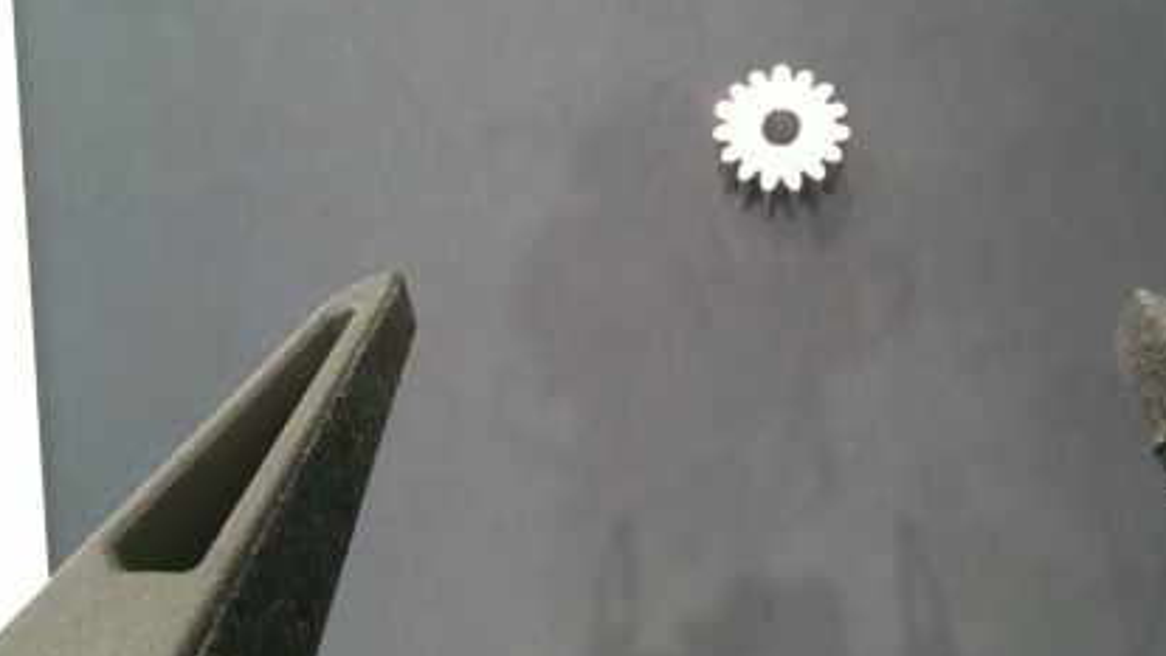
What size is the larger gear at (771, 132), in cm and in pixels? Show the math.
Real size ≈ 4.8 cm
Edge pixels: (724, 147), (845, 111)
Size in pixels = √((845 - 724)² + (147 - 111)²) = 126 px
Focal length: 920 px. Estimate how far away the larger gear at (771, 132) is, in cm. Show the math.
Distance = focal length · real size / size in pixels = 920 · 4.8 / 126 = 35.0 cm
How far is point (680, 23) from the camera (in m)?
0.395
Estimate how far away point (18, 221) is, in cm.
39.7
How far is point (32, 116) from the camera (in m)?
0.407
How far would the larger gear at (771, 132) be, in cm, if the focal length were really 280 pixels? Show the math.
Distance = focal length · real size / size in pixels = 280 · 4.8 / 126 = 10.7 cm
